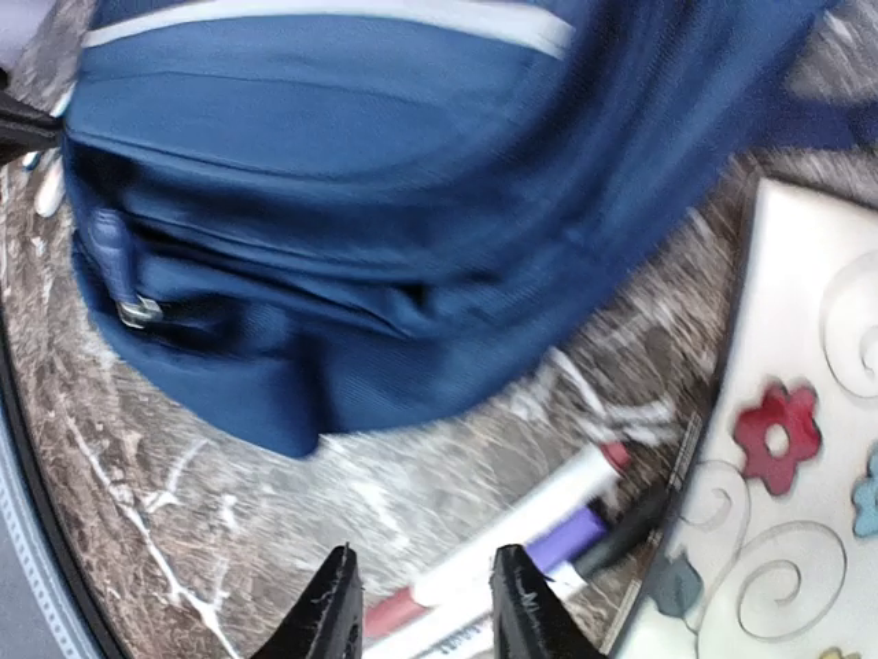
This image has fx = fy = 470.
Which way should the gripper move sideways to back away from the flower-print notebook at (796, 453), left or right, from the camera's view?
left
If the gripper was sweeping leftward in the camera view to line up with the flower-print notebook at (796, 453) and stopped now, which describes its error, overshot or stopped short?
overshot
